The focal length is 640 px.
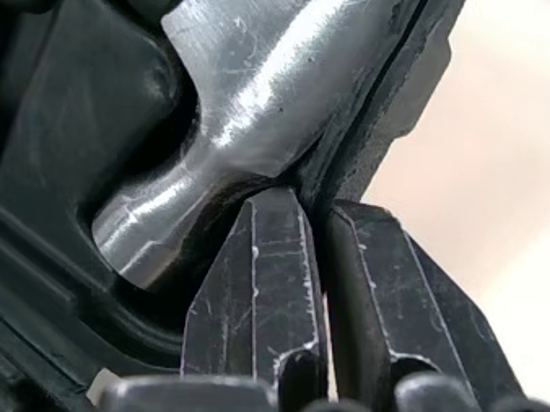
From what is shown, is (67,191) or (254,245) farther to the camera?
(67,191)

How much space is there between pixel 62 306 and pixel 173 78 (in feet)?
0.14

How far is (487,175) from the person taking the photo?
20.2cm

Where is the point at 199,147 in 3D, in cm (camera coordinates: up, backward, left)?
(0.8, -8.9, 1.0)

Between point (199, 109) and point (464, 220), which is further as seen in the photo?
point (464, 220)

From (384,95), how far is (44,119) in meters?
0.05

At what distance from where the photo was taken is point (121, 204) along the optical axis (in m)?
0.10

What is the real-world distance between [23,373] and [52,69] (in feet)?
0.18

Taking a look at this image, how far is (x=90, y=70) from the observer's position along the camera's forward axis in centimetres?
9.1

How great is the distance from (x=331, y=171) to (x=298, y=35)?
1.9cm

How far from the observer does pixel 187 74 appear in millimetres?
87

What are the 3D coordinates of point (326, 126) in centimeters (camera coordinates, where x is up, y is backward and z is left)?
(1.1, -8.8, -0.7)

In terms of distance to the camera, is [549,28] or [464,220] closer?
[464,220]

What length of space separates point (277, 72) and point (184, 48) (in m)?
0.01

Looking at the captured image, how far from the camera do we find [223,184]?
0.09m

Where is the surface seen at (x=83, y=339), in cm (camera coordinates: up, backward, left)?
(-2.2, -10.4, 3.1)

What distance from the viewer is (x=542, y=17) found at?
0.783ft

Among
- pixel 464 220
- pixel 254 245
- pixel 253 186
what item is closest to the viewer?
pixel 254 245

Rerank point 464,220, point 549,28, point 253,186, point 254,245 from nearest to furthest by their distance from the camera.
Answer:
point 254,245 < point 253,186 < point 464,220 < point 549,28

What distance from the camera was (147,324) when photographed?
10.6 centimetres

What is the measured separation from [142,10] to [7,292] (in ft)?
0.17

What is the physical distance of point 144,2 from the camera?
0.278ft

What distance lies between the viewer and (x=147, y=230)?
9.5 cm
